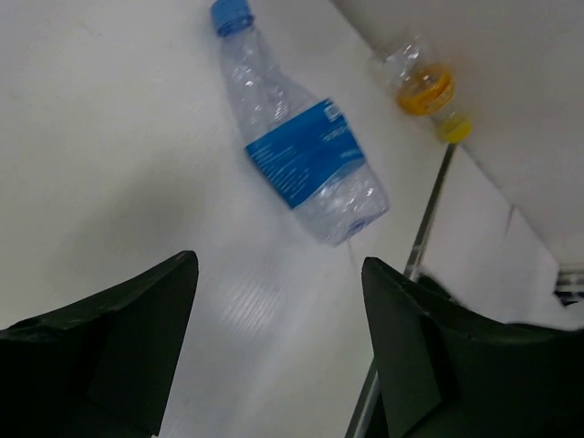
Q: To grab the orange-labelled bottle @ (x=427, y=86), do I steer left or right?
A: Looks like right.
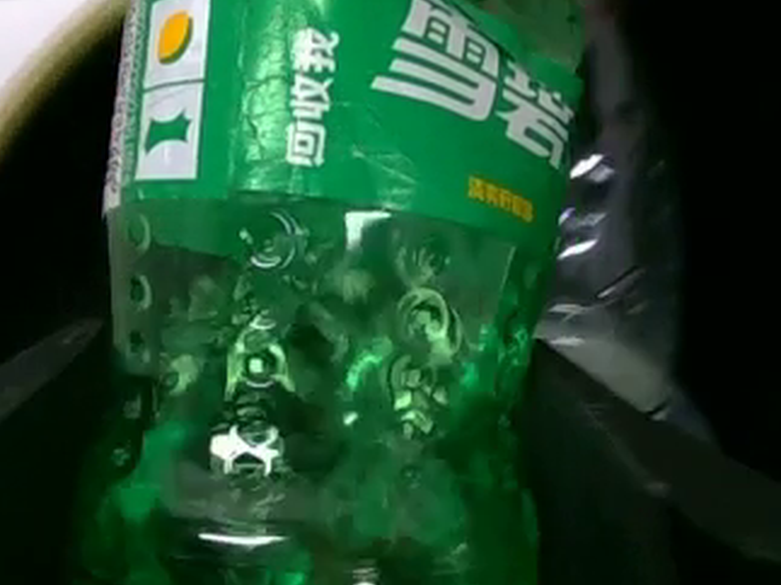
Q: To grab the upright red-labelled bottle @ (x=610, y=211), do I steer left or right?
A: Looks like right.
